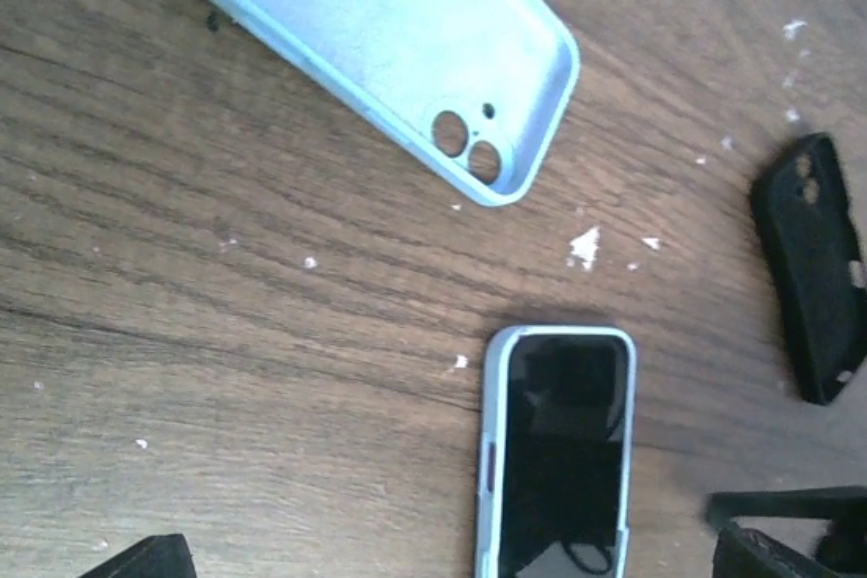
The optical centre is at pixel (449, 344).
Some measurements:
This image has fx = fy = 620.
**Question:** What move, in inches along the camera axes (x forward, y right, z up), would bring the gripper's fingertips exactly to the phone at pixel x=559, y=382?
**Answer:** (5.9, 1.7, 0.8)

